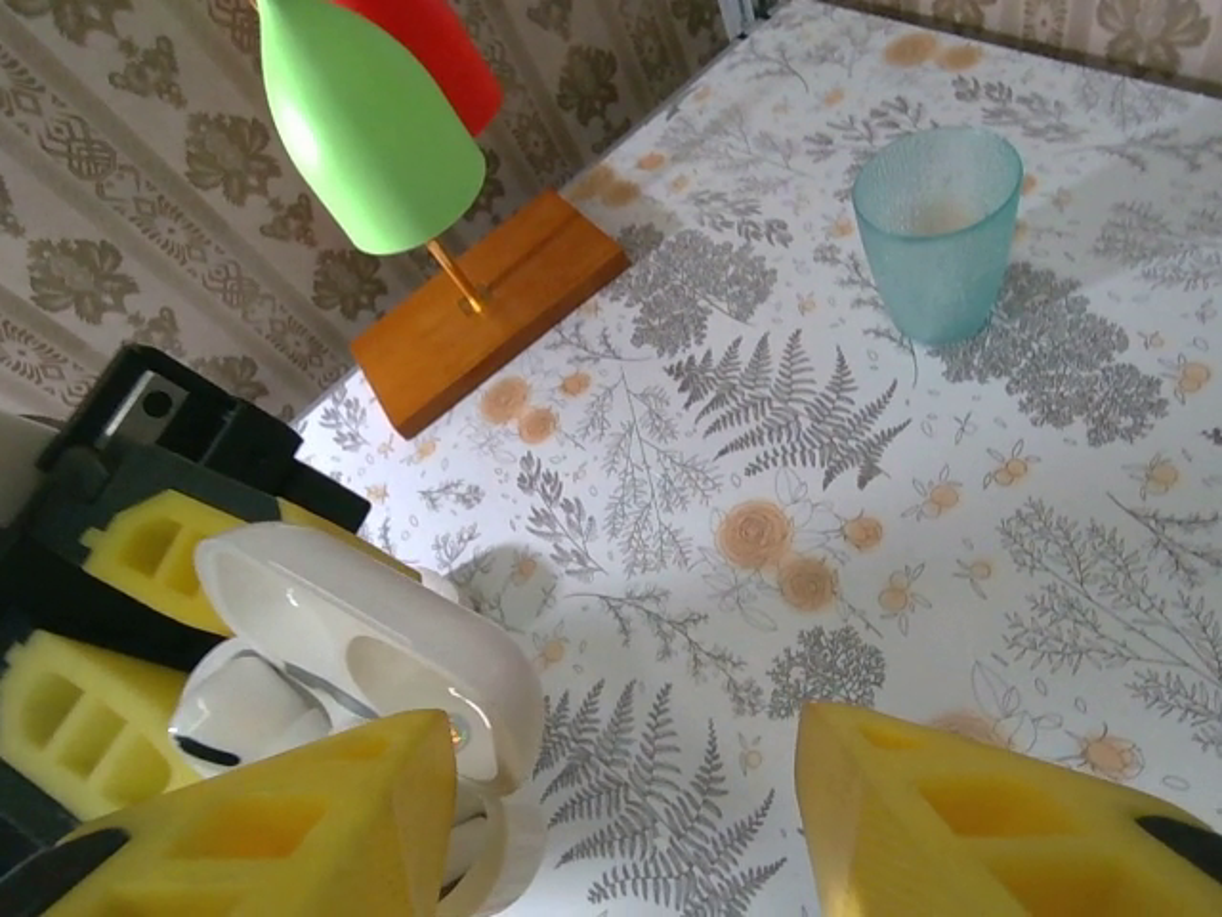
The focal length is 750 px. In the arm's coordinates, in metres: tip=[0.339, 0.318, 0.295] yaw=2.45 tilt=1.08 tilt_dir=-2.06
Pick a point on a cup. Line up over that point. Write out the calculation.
Cup: at (936, 199)
Where the gripper would land: (861, 898)
Offset right in the image: about 0.107 m
Offset up in the image: about 0.311 m
Image right, in the arm's axes = (cos(yaw), sin(yaw)) = (cos(2.45), sin(2.45)) = (-0.770, 0.638)
Image up, in the arm's axes = (-sin(yaw), cos(yaw)) = (-0.638, -0.770)
Move = offset right * image right + offset up * image up = 0.107 * (-0.770, 0.638) + 0.311 * (-0.638, -0.770) = (-0.281, -0.171) m
Goal = tip + move = (0.339, 0.318) + (-0.281, -0.171) = (0.058, 0.147) m
Length of the move = sqrt((-0.281)^2 + (-0.171)^2) = 0.329 m
Lined up before moving (within 0.02 m)? 0.329 >= 0.02, so no
